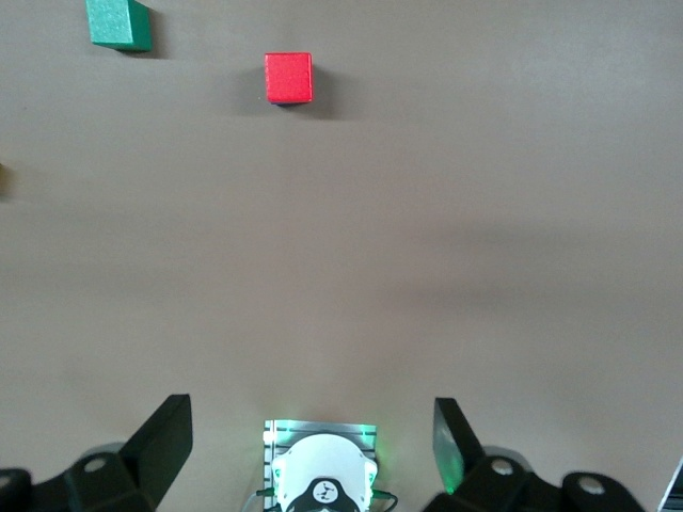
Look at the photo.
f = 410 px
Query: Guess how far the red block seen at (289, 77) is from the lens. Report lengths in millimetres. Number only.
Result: 459
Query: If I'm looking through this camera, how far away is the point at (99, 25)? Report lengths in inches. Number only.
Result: 18.1
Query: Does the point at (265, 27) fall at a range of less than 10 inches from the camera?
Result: No
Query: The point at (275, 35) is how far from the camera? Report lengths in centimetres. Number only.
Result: 51.3
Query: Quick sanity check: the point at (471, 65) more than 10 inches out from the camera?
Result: Yes
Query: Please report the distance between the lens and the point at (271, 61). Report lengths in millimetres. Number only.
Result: 450
